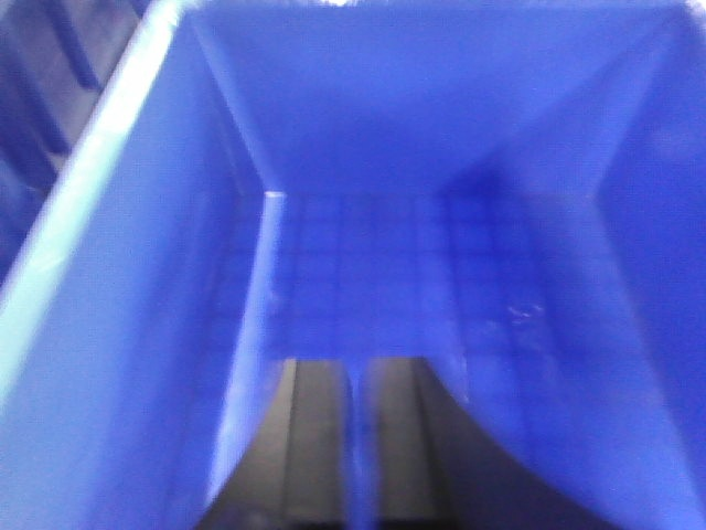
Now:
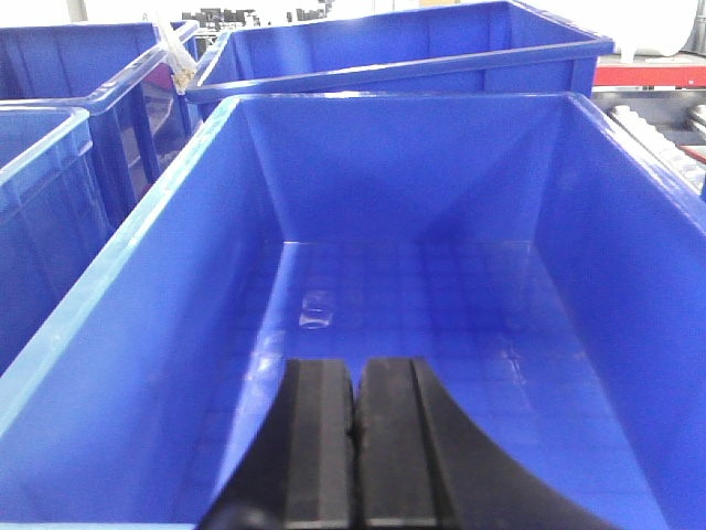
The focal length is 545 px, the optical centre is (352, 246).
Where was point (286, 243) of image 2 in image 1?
[268, 195]
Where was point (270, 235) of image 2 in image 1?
[246, 186]
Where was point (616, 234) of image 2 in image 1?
out of view
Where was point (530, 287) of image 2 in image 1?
[589, 277]
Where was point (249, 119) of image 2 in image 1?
[202, 38]
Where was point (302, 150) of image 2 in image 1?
[283, 78]
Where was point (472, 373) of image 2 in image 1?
[514, 430]
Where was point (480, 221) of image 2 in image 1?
[527, 171]
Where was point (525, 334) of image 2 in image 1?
[584, 359]
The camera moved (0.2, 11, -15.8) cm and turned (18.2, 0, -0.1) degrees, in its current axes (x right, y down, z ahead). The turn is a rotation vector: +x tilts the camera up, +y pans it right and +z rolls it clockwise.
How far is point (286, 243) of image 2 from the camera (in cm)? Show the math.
Same point in image 1: (268, 195)
Lens distortion: small
Without the rotation = (268, 195) rotated by (-18.2, 0, 0.1) degrees = (266, 370)
Parallax in y = 370 - 243 = 127 px
Pixels from centre = 370 - 246 = 124 px
Depth = (focal length * move down - pixels from centre * move ahead) / parallax = (545 * 11 - 124 * (-15.8)) / 127 = (5995 - (-1959.2)) / 127 = 7954.2 / 127 = 62.6 cm
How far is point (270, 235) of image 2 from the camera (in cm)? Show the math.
Same point in image 1: (246, 186)
Lens distortion: small
Without the rotation = (246, 186) rotated by (-18.2, 0, 0.1) degrees = (244, 361)
Parallax in y = 361 - 235 = 126 px
Pixels from centre = 361 - 246 = 115 px
Depth = (focal length * move down - pixels from centre * move ahead) / parallax = (545 * 11 - 115 * (-15.8)) / 126 = (5995 - (-1817)) / 126 = 7812 / 126 = 62.0 cm
